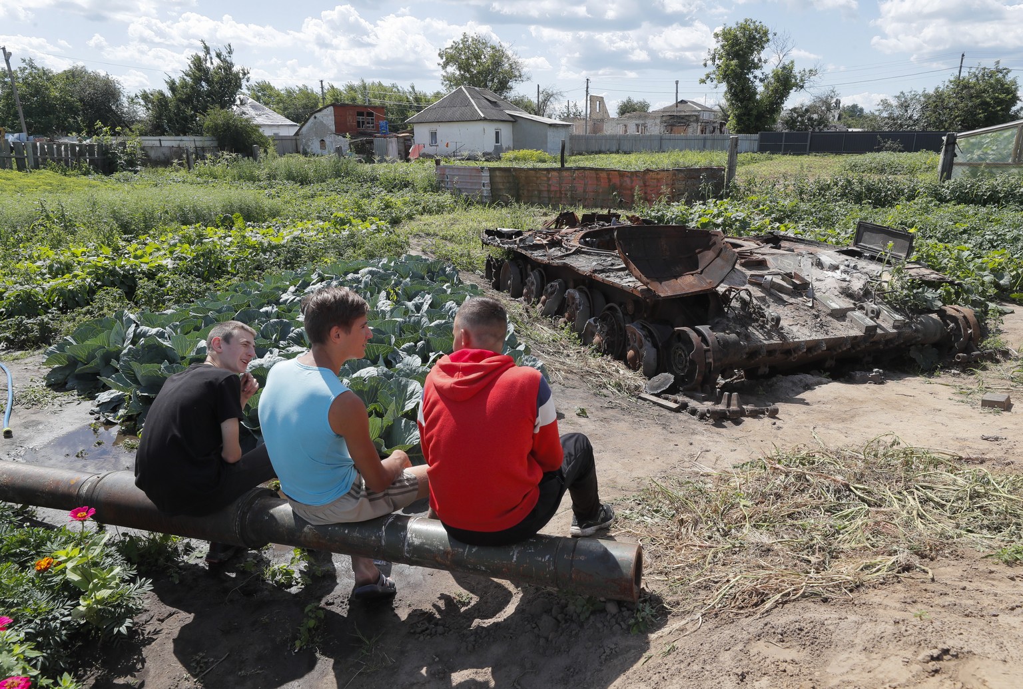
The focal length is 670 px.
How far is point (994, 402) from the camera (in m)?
6.12
